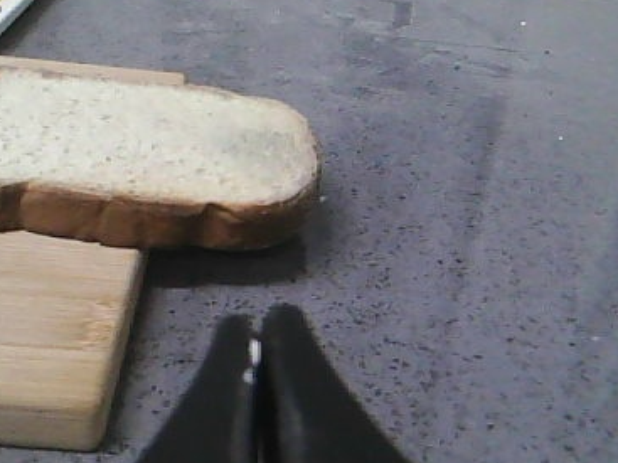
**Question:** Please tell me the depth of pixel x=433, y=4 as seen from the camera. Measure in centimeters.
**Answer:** 66.0 centimeters

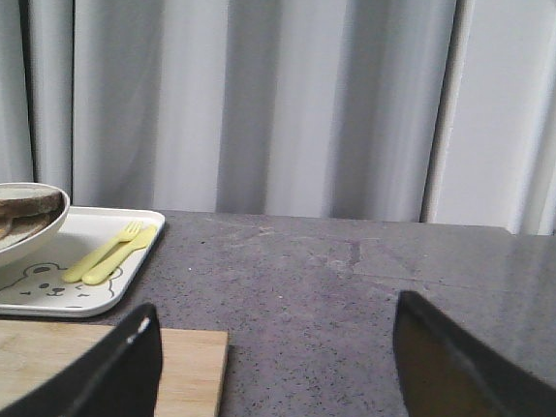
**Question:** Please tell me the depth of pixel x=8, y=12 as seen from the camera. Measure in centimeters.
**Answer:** 65.5 centimeters

